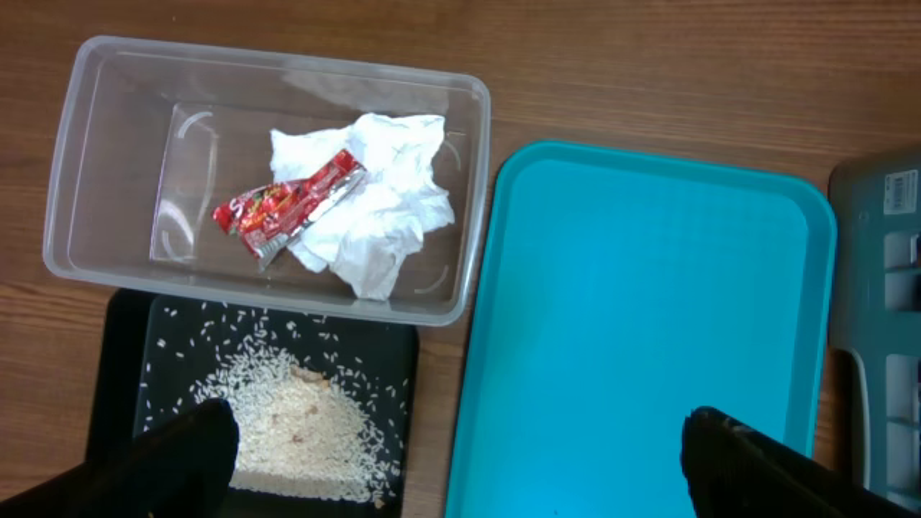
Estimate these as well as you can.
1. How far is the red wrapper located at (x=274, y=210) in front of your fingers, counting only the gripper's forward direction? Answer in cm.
31.3 cm
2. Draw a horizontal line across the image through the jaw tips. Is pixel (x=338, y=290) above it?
yep
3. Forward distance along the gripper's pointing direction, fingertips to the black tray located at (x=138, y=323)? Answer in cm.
28.5 cm
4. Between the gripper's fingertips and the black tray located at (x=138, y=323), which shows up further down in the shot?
the gripper's fingertips
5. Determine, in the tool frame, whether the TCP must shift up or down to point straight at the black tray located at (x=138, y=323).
down
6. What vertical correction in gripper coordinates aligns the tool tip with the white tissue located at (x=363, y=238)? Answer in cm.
down: 9.0 cm
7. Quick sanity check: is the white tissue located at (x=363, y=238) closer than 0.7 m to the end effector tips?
yep
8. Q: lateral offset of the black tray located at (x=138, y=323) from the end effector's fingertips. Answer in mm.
left: 296 mm
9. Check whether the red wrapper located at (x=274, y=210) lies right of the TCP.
nope
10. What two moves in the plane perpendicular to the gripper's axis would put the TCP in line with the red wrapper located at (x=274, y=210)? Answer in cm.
left: 16.4 cm, down: 6.8 cm
